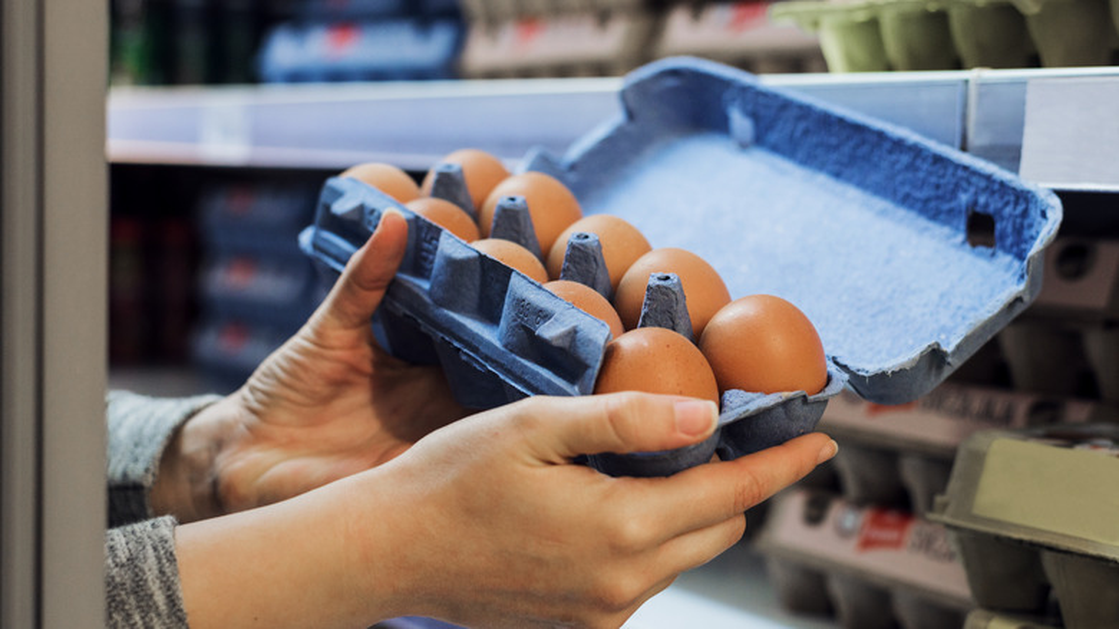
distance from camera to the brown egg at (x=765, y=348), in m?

approximately 0.487 meters

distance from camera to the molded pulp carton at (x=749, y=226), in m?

approximately 0.619 meters

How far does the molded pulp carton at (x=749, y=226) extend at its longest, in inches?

approximately 11.3 inches

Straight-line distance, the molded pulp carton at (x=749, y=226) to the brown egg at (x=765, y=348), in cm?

approximately 14.1 centimeters

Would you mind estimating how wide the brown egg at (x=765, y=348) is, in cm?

approximately 4.2 centimeters

